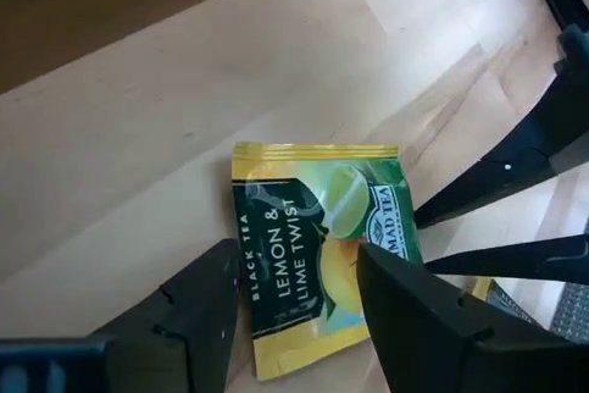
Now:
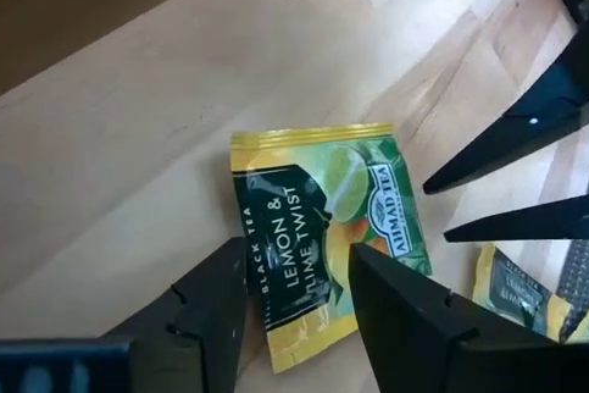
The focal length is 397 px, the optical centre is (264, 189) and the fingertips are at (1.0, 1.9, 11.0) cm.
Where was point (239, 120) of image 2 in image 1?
[247, 130]
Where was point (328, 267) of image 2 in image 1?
[321, 281]
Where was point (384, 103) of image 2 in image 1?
[390, 127]
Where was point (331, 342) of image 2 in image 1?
[321, 355]
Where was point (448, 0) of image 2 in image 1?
[457, 33]
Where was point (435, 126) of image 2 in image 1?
[439, 153]
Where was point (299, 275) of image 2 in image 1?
[291, 286]
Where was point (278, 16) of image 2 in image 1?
[295, 36]
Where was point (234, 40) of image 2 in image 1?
[250, 55]
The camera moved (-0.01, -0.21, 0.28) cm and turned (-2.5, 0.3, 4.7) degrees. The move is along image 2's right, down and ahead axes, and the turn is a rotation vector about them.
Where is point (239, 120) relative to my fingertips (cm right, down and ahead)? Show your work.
Same point in image 1: (247, 130)
Lens distortion: small
Without the rotation = (247, 130) rotated by (2.5, -0.3, -4.7) degrees = (239, 114)
Disparity in y = 114 − 120 = -6 px, too small to triangulate
Depth by eye ≈ 11.6 cm
Right of the camera = (x − centre x) × depth / focal length = (239 − 264) × 11.6 / 397 = -0.7 cm
Down from the camera = (y − centre y) × depth / focal length = (120 − 189) × 11.6 / 397 = -2.0 cm
Offset = (right, down, depth) − fingertips = (-0.7, -2.0, 11.6) − (1.0, 1.9, 11.0) = (-1.7, -3.9, 0.6) cm
Would the fingertips close on that exact spot? no
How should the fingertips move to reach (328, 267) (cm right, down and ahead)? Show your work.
Same point in image 1: (321, 281)
Lens distortion: small
Without the rotation = (321, 281) rotated by (2.5, -0.3, -4.7) degrees = (325, 258)
Disparity in y = 258 − 267 = -9 px, too small to triangulate
Depth by eye ≈ 11.9 cm
Right of the camera = (x − centre x) × depth / focal length = (328 − 264) × 11.9 / 397 = 1.9 cm
Down from the camera = (y − centre y) × depth / focal length = (267 − 189) × 11.9 / 397 = 2.3 cm
Offset = (right, down, depth) − fingertips = (1.9, 2.3, 11.9) − (1.0, 1.9, 11.0) = (0.9, 0.4, 0.9) cm
Would the fingertips close on that exact spot? maybe
